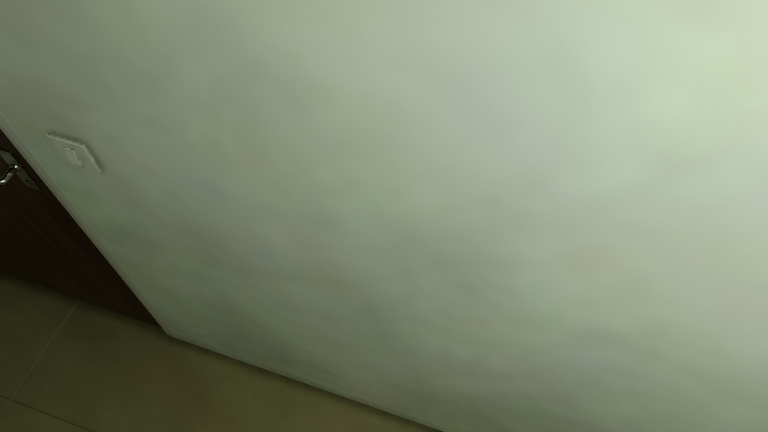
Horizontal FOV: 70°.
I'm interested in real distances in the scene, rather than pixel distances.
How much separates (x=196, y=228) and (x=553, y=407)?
1.001 metres

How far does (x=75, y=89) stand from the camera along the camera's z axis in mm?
933

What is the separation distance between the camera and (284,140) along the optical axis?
0.860 m

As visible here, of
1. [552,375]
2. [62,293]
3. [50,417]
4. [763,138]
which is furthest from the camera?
[62,293]

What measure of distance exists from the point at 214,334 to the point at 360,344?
667mm

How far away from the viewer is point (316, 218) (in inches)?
40.44

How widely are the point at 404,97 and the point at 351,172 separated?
204 millimetres

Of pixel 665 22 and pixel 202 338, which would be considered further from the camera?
pixel 202 338

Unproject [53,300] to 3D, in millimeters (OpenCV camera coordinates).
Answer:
(-1326, 339, 2215)

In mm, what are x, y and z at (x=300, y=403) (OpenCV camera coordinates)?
(-308, 691, 2035)

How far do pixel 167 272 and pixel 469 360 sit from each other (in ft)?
2.830

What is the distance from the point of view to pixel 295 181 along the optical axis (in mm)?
946

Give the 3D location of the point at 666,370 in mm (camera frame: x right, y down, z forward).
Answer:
(548, 300, 1071)

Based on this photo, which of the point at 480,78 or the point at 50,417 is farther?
the point at 50,417

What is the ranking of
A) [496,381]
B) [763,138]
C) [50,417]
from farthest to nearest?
1. [50,417]
2. [496,381]
3. [763,138]

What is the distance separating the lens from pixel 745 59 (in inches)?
20.43

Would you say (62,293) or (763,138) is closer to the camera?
(763,138)

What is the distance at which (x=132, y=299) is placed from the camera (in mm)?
1958

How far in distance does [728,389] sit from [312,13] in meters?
1.020

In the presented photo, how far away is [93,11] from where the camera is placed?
75.8 centimetres

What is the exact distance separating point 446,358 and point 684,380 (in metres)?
0.535

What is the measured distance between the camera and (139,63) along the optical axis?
81.9 centimetres

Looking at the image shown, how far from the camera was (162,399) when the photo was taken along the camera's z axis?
2024mm
